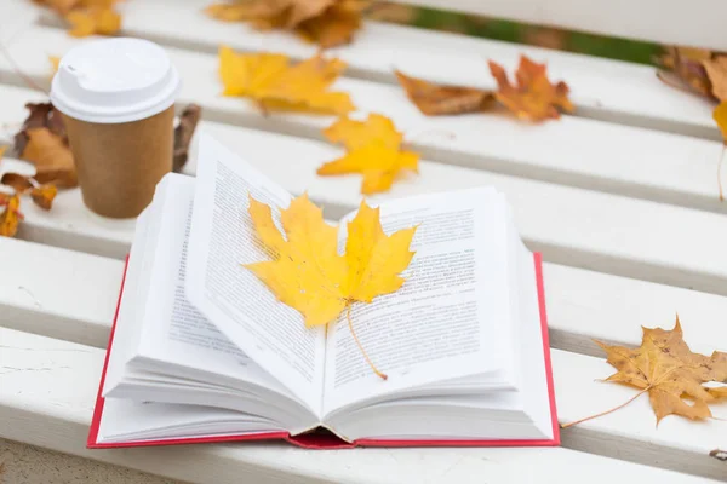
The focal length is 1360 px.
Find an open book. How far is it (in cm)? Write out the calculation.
Location: (321, 375)
Opposite edges: (118, 321), (547, 343)
Span in the image = sqrt((547 - 118)**2 + (343 - 321)**2) = 430 px
Physical span ~ 26.0 cm
Depth = focal length * physical span / span in the image = 1360 * 26.0 / 430 = 82.2 cm
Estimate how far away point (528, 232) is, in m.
0.99
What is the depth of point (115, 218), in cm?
98.0
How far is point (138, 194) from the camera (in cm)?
96.3
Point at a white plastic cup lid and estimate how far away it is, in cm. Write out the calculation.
Location: (115, 81)
Opposite edges: (51, 86), (178, 76)
Span in the image = sqrt((178 - 51)**2 + (86 - 76)**2) = 127 px
Physical span ~ 8.5 cm
Depth = focal length * physical span / span in the image = 1360 * 8.5 / 127 = 91.0 cm
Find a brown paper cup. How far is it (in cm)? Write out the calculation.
Location: (121, 161)
Opposite edges: (81, 192), (173, 119)
Span in the image = sqrt((173 - 81)**2 + (192 - 119)**2) = 117 px
Physical span ~ 8.2 cm
Depth = focal length * physical span / span in the image = 1360 * 8.2 / 117 = 95.3 cm
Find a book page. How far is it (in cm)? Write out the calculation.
Location: (239, 283)
Opposite edges: (202, 136), (316, 414)
Span in the image = sqrt((316 - 202)**2 + (414 - 136)**2) = 300 px
Physical span ~ 18.4 cm
Depth = focal length * physical span / span in the image = 1360 * 18.4 / 300 = 83.4 cm
